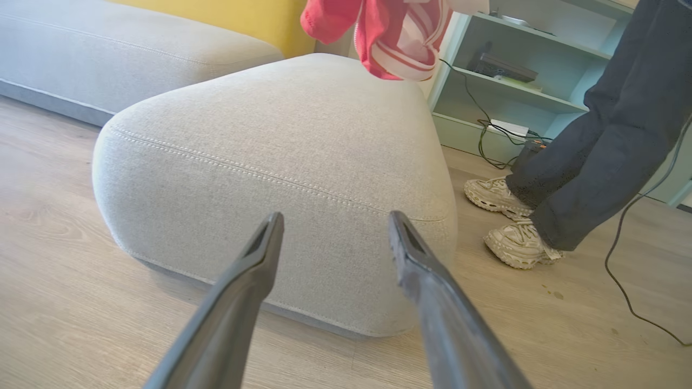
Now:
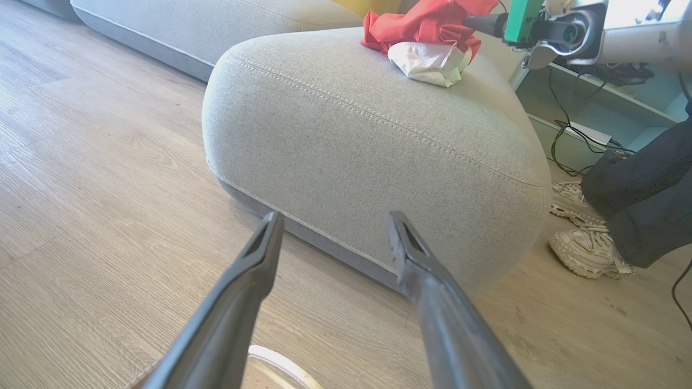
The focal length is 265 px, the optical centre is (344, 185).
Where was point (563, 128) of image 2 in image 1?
[485, 126]
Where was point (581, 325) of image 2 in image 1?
[522, 320]
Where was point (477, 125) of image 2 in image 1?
[372, 169]
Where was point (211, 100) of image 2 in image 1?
[97, 176]
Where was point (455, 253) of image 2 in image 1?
[375, 295]
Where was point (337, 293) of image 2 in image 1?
[277, 348]
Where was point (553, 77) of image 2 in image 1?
[469, 82]
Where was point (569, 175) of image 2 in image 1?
[497, 168]
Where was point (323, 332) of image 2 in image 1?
out of view
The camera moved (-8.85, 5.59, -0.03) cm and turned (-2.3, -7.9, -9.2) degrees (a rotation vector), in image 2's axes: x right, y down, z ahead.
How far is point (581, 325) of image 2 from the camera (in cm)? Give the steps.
Same point in image 1: (522, 320)
Lens distortion: too large to triangulate
Depth by eye ≈ 61.2 cm
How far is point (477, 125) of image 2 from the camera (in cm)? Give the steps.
Same point in image 1: (372, 169)
Lens distortion: small
With the camera's turn undone = (372, 169) rotated by (2.3, 7.9, 9.2) degrees = (413, 166)
Shift in x = 413 - 477 = -64 px
Pixels from centre = 413 - 344 = 69 px
Depth = (focal length × move right - pixels from centre × move ahead) / shift = (265 × (-8.85) - 69 × (-0.03)) / (-64) = (-2345.25 - (-2.07)) / (-64) = -2343.18 / (-64) = 36.6 cm
